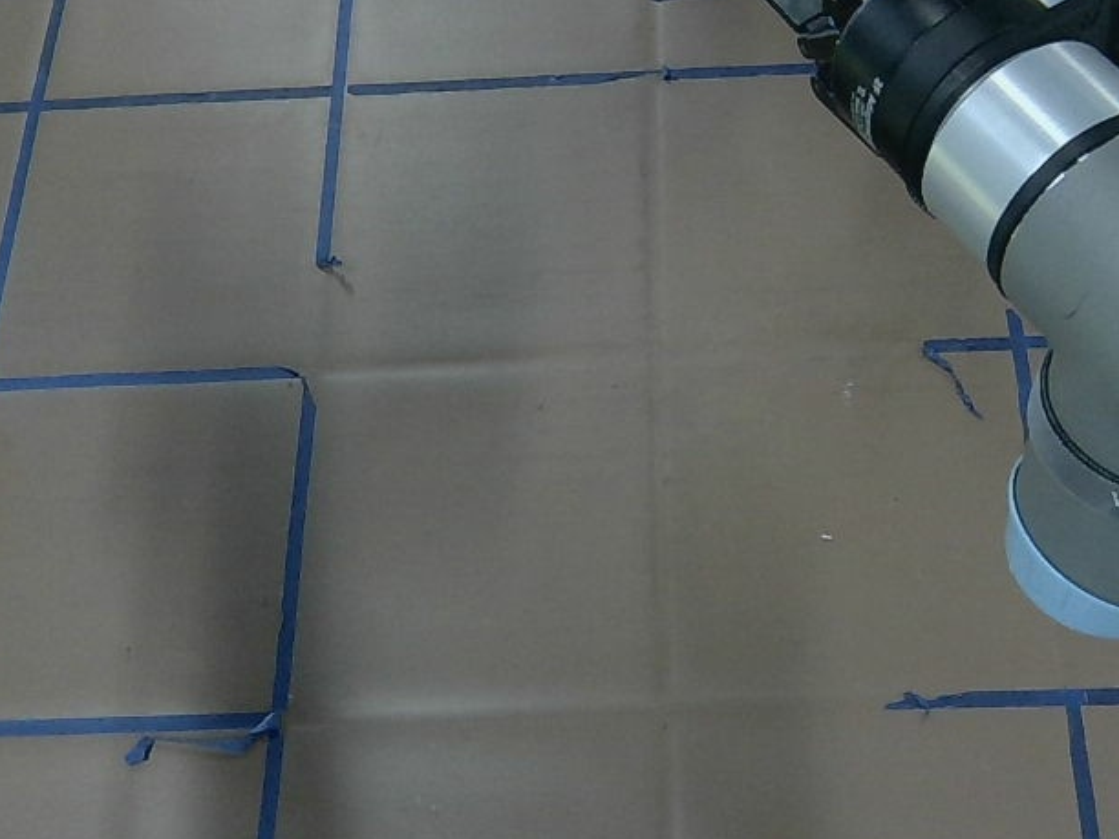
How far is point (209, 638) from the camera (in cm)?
82.4
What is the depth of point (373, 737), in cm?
78.8
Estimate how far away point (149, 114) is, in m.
0.994
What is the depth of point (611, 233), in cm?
92.5
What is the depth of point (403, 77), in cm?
99.6
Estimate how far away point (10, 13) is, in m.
1.047
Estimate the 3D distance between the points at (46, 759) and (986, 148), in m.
0.692
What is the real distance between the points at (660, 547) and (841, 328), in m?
0.200
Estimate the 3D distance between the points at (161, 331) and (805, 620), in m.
0.494
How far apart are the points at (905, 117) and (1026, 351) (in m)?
0.481
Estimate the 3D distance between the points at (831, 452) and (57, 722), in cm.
52.2
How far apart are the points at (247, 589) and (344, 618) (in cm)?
6.9
